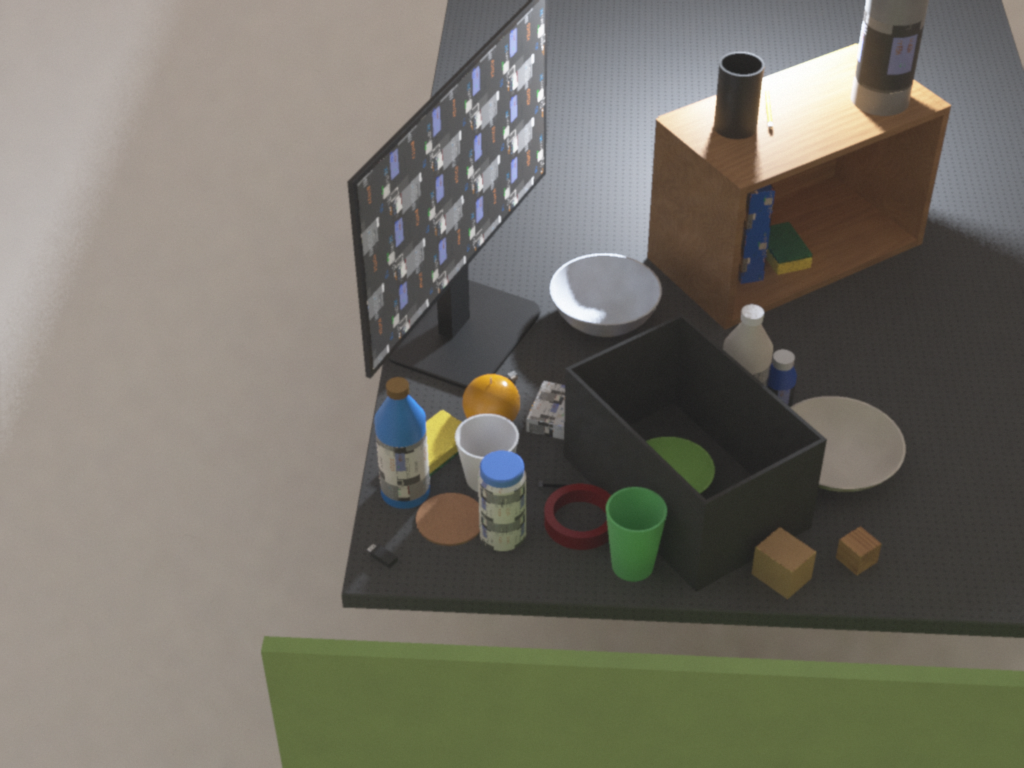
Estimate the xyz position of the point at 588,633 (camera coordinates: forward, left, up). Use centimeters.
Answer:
(291.1, -13.9, -45.2)

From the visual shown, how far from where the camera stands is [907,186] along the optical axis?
259.1 centimetres

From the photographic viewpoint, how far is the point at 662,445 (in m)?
2.268

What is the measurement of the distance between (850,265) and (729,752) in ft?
3.554

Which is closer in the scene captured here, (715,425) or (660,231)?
(715,425)

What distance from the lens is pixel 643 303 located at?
98.30 inches

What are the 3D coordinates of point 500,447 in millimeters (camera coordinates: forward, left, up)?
(2252, 16, -89)

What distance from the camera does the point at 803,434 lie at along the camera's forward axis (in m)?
2.099

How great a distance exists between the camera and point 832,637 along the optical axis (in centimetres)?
290.1

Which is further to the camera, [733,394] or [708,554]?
[733,394]

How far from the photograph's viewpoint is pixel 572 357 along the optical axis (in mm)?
2437

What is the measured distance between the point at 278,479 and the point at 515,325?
2.965 ft

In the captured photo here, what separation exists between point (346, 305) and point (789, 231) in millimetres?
1286

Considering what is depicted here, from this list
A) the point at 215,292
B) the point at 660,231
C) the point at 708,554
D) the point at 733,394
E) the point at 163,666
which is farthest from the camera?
the point at 215,292

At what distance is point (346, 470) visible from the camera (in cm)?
321.3

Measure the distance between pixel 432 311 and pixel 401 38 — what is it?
6.841 feet

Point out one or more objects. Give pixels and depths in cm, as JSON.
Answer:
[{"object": "monitor", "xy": [452, 212], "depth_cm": 228.2}, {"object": "cube", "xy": [858, 550], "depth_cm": 210.2}]

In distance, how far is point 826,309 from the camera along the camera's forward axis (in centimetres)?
251.4
